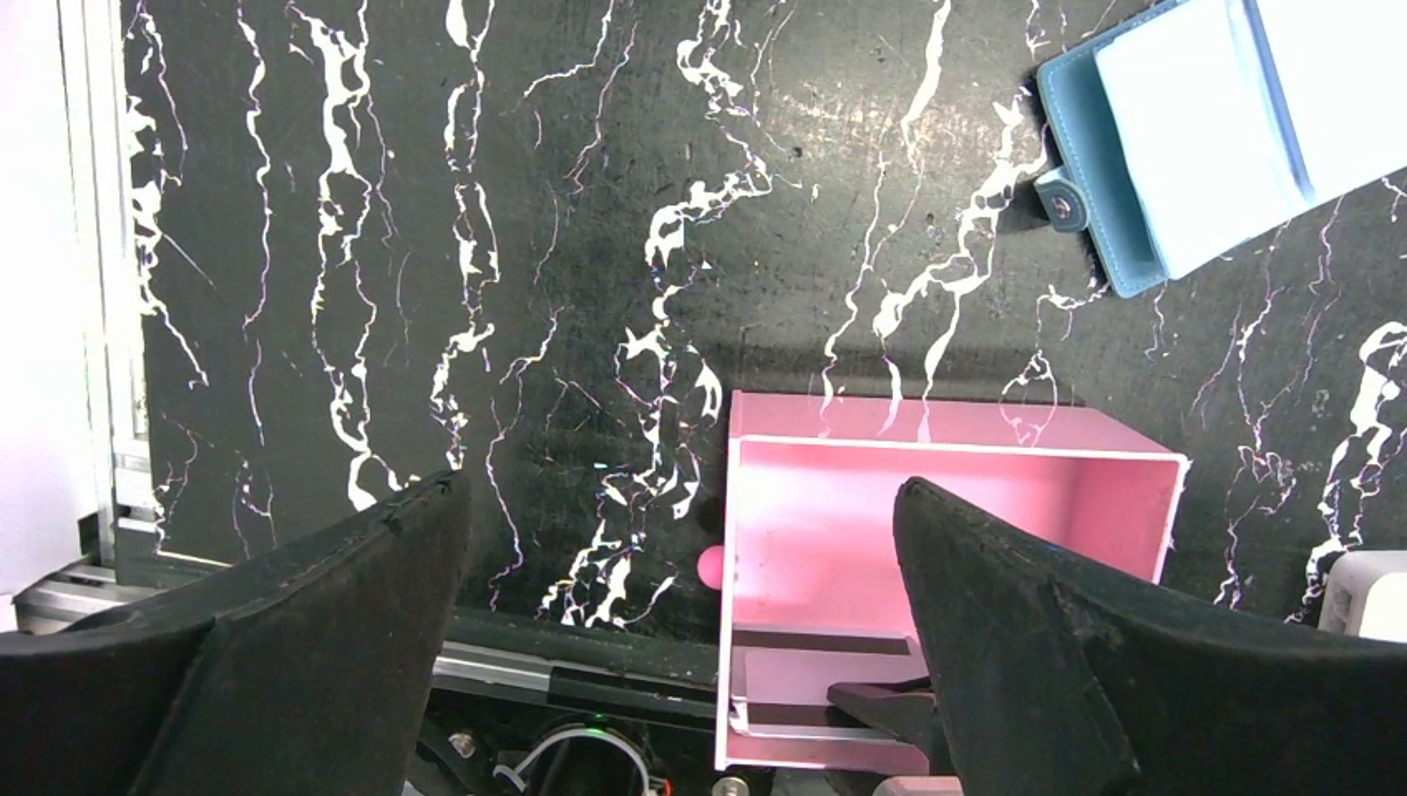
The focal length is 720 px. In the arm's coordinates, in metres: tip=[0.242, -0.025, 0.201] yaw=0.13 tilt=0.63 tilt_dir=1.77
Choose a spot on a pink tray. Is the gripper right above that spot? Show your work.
Pink tray: at (1072, 476)
Going straight down, the gripper lands at: (706, 342)
Gap right in the image ≈ 0.171 m
Gap up in the image ≈ -0.060 m
Image right, in the arm's axes = (cos(yaw), sin(yaw)) = (cos(0.13), sin(0.13)) = (0.992, 0.130)
Image up, in the arm's axes = (-sin(yaw), cos(yaw)) = (-0.130, 0.992)
Move = gap right · image right + gap up · image up = 0.171 · (0.992, 0.130) + (-0.060) · (-0.130, 0.992) = (0.177, -0.037) m
New position = tip + move = (0.242, -0.025) + (0.177, -0.037) = (0.419, -0.062) m
Length of the move = √(0.177² + (-0.037)²) = 0.181 m
Lined up (within 0.02 m)? 0.181 ≥ 0.02, so no
